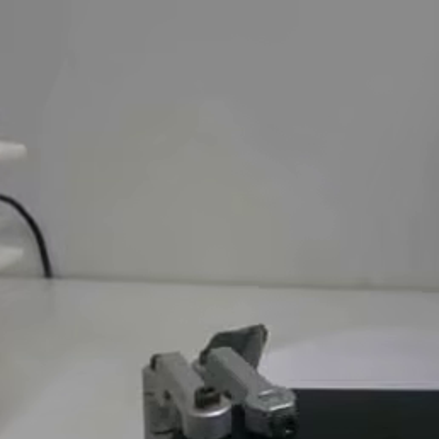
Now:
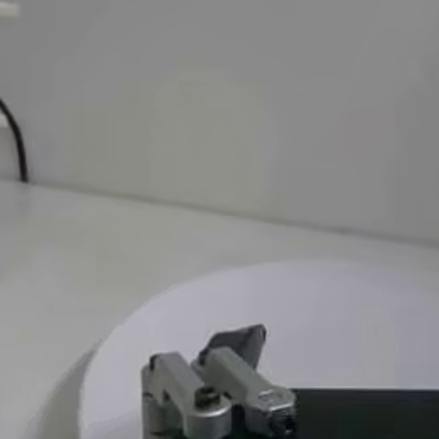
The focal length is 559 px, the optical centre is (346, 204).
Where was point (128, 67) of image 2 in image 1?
[136, 156]
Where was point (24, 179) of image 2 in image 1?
[48, 275]
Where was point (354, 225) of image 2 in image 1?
[375, 282]
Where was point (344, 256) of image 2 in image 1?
[368, 318]
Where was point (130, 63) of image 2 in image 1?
[137, 153]
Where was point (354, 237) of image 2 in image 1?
[376, 294]
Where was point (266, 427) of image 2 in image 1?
on the gripper
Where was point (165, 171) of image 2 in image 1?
[183, 251]
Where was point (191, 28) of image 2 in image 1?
[192, 112]
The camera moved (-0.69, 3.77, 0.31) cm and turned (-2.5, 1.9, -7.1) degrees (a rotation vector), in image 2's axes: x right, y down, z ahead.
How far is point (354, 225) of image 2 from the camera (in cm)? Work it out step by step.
In image 1: (375, 282)
Lens distortion: small
Without the rotation = (375, 282) rotated by (2.5, -1.9, 7.1) degrees = (348, 259)
Parallax in y = 259 - 225 = 34 px
Pixels from centre = 259 - 204 = 55 px
Depth = (focal length * move down - pixels from centre * move ahead) / parallax = (559 * 3.77 - 55 * 0.31) / 34 = (2107.43 - 17.05) / 34 = 2090.38 / 34 = 61.5 cm
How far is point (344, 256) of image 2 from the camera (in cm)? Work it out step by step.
In image 1: (368, 318)
Lens distortion: small
Without the rotation = (368, 318) rotated by (2.5, -1.9, 7.1) degrees = (337, 294)
Parallax in y = 294 - 256 = 38 px
Pixels from centre = 294 - 204 = 90 px
Depth = (focal length * move down - pixels from centre * move ahead) / parallax = (559 * 3.77 - 90 * 0.31) / 38 = (2107.43 - 27.9) / 38 = 2079.53 / 38 = 54.7 cm
